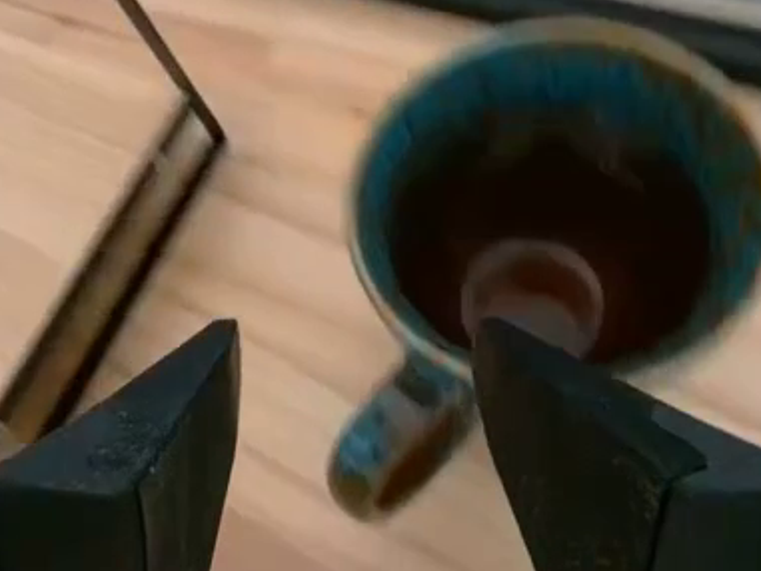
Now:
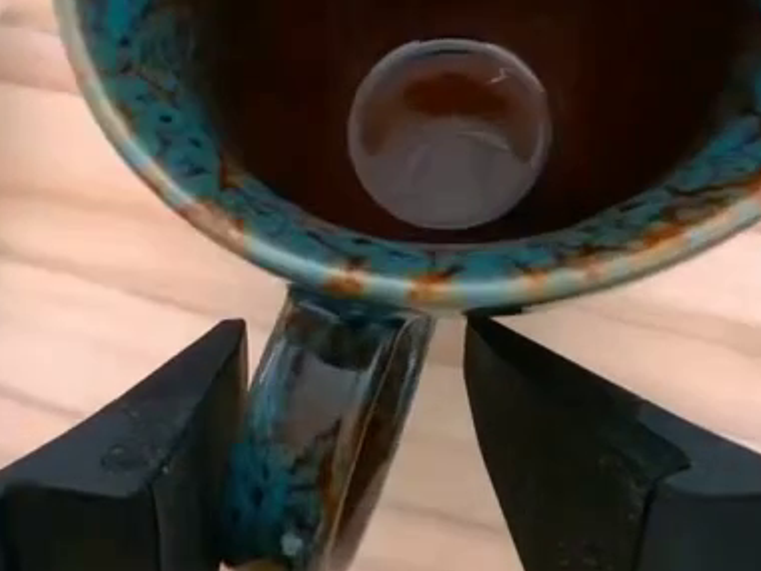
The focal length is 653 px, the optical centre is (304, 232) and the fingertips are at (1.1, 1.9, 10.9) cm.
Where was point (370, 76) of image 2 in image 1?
[482, 256]
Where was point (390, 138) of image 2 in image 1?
[494, 301]
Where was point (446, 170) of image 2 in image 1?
[535, 325]
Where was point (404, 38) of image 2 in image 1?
[508, 235]
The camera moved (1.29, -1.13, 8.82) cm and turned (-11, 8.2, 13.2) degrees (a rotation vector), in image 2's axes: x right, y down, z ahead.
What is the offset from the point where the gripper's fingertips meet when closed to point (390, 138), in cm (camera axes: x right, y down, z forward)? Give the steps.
In image 1: (494, 301)
Lens distortion: small
With the camera's turn undone = (494, 301) rotated by (11, -8.2, -13.2) degrees = (393, 142)
Disparity in y = 142 - 138 = 4 px, too small to triangulate
Estimated depth ≈ 15.3 cm
Right of the camera = (x - centre x) × depth / focal length = (390 - 304) × 15.3 / 653 = 2.0 cm
Down from the camera = (y - centre y) × depth / focal length = (138 - 232) × 15.3 / 653 = -2.2 cm
From the fingertips = (right, down, depth) - fingertips = (2.0, -2.2, 15.3) - (1.1, 1.9, 10.9) = (0.9, -4.1, 4.4) cm
If I closed now, would that point be between the fingertips? no
